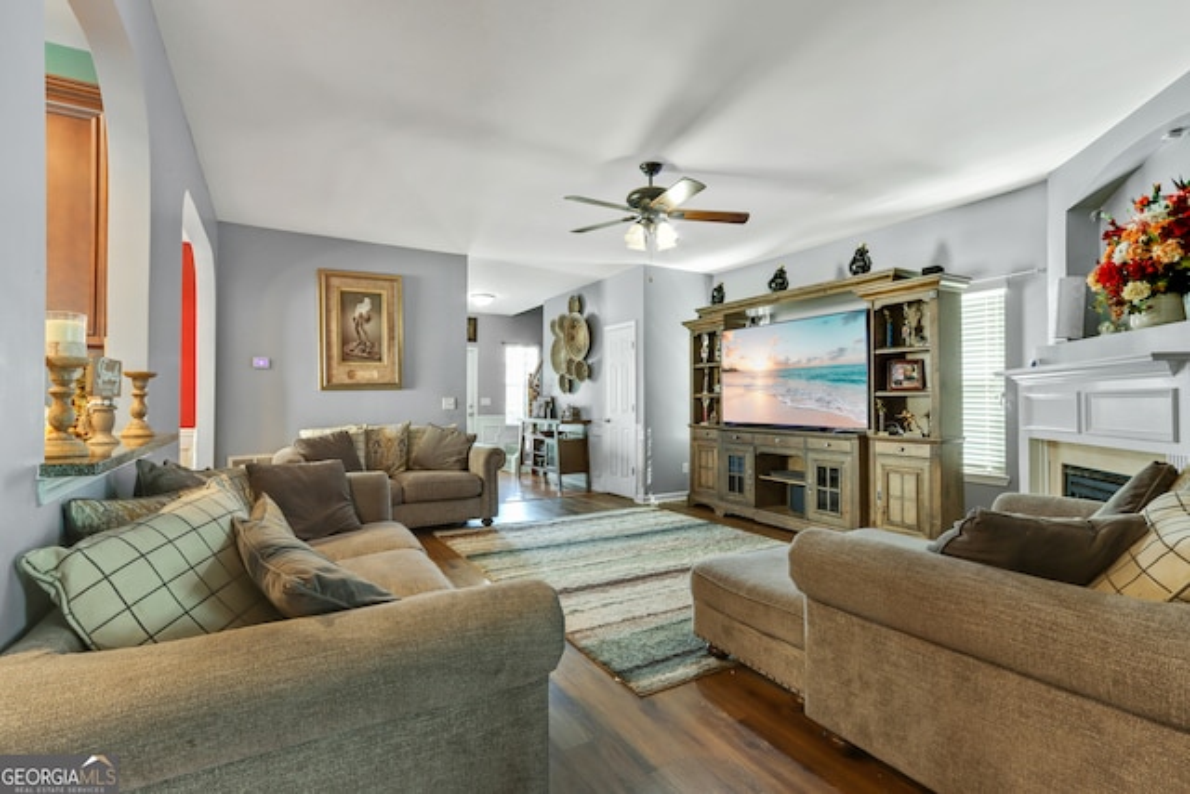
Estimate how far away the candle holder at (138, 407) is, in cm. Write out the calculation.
Edge pixels: (139, 370), (136, 445)
Actual size ≈ 24.5 cm
Size in pixels = √((139 − 136)² + (445 − 370)²) = 75 px
Focal length ≈ 550 px
Depth = focal length × actual size ÷ size in pixels = 550 × 24.5 ÷ 75 = 179.7 cm
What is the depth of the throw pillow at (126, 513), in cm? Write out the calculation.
Edge pixels: (64, 534), (179, 493)
Actual size ≈ 29.4 cm
Size in pixels = √((179 − 64)² + (534 − 493)²) = 122 px
Depth = focal length × actual size ÷ size in pixels = 550 × 29.4 ÷ 122 = 132.5 cm
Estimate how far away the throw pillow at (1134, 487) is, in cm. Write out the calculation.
Edge pixels: (1095, 516), (1168, 463)
Actual size ≈ 26.0 cm
Size in pixels = √((1168 − 1095)² + (516 − 463)²) = 90 px
Depth = focal length × actual size ÷ size in pixels = 550 × 26.0 ÷ 90 = 158.9 cm
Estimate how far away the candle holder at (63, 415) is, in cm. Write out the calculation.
Edge pixels: (66, 356), (66, 462)
Actual size ≈ 23.9 cm
Size in pixels = 462 − 356 = 106 px
Depth = focal length × actual size ÷ size in pixels = 550 × 23.9 ÷ 106 = 124.0 cm
